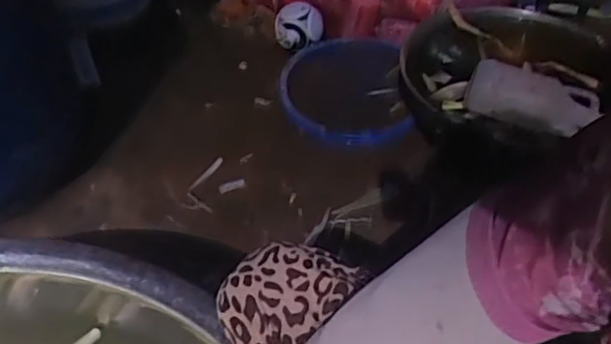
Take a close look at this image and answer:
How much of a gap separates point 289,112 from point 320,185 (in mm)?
175

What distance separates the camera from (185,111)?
1.172 metres

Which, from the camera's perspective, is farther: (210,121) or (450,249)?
(210,121)

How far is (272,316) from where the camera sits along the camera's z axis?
473mm

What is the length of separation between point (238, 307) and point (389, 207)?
0.559 metres

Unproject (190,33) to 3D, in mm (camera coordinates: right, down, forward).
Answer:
(-240, -289, 1304)

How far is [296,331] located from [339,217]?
53.6 centimetres

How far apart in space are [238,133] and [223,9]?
0.367m

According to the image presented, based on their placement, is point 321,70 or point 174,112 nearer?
point 174,112

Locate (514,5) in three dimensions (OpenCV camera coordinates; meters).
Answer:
(0.412, -0.329, 1.228)

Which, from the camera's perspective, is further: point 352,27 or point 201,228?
point 352,27

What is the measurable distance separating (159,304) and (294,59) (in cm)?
74.8

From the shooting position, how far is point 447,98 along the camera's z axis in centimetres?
103.3

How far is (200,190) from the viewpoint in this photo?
1.043 m

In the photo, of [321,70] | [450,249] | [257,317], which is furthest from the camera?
[321,70]

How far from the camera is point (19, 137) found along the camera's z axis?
3.129 feet

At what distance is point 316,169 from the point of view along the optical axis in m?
1.112

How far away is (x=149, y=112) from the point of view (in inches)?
44.75

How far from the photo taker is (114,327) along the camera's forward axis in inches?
27.62

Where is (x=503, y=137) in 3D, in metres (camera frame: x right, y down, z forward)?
(0.300, -0.053, 0.943)

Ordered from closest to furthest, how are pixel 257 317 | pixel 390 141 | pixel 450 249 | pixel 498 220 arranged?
pixel 498 220, pixel 450 249, pixel 257 317, pixel 390 141

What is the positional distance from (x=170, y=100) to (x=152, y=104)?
37mm

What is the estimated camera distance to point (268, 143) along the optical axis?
1.124m
